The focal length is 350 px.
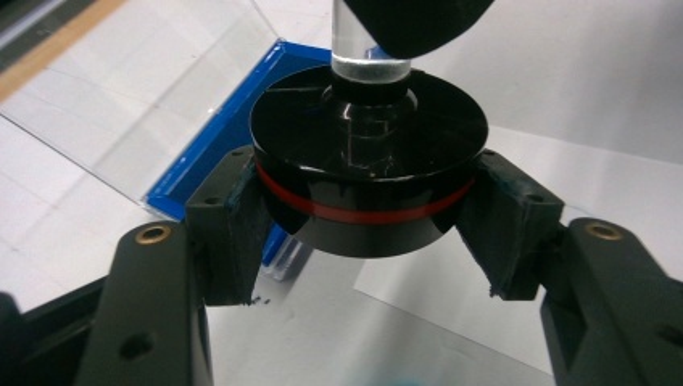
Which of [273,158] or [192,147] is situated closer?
[273,158]

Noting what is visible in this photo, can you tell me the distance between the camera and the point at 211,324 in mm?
157

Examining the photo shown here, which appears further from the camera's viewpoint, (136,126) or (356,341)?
(136,126)

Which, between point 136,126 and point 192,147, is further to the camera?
point 136,126

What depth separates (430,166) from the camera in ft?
0.225

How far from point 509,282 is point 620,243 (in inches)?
0.83

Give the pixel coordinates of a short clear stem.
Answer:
[371,61]

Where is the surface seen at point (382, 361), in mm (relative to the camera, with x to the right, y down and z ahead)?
(16, 66, 136)

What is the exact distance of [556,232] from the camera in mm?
71

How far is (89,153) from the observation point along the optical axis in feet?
0.775

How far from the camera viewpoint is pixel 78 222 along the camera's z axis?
0.205 m

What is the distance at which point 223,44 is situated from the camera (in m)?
0.274

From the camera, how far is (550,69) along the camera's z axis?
195mm

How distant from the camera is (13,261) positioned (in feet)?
0.654

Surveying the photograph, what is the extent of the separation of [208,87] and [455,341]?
22.3 cm

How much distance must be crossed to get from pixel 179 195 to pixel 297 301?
8.4cm

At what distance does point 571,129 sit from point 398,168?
0.489 ft

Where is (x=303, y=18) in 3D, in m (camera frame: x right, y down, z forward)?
(-0.030, -0.136, 0.270)
